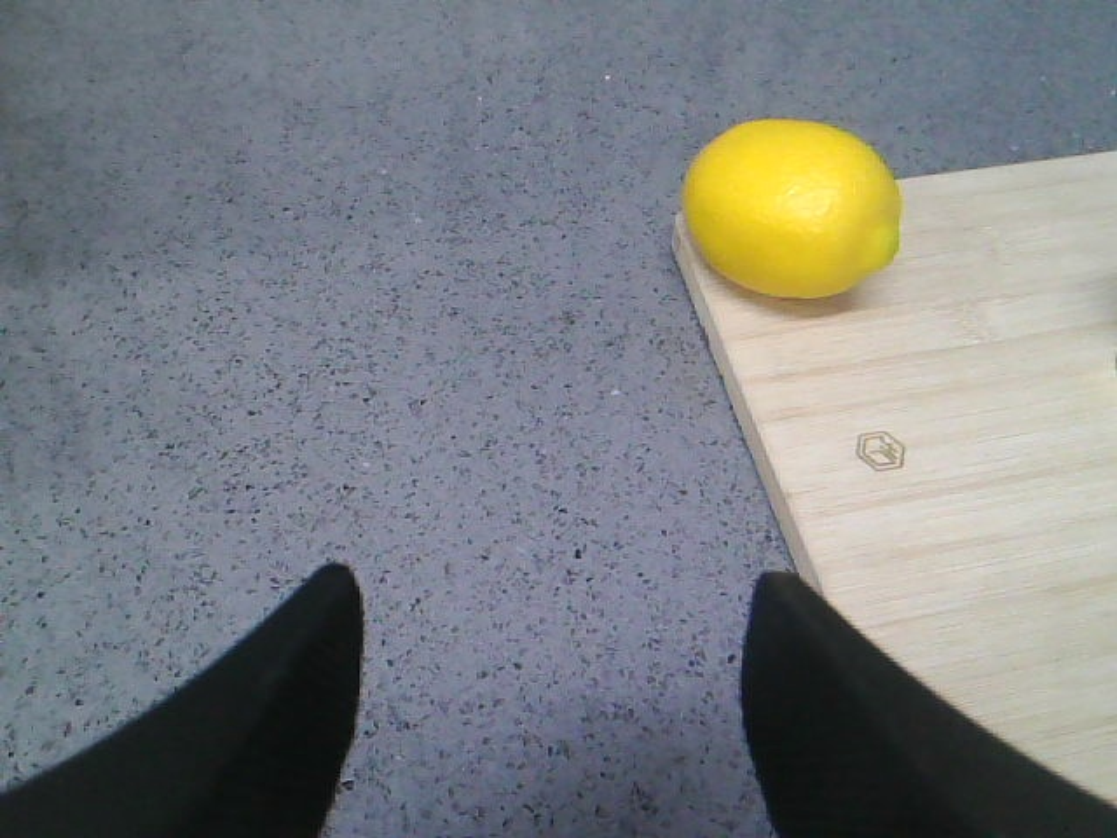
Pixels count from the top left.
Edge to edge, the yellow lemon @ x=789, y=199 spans 7.9 centimetres.
